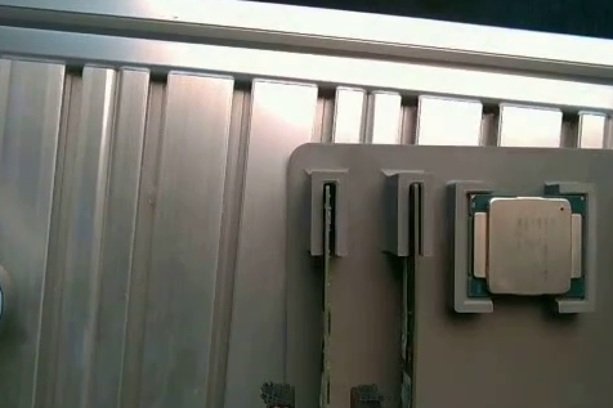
the square silver processor distance from lens (centimeters) = 22.2
width of the square silver processor in scene (centimeters) = 3.8
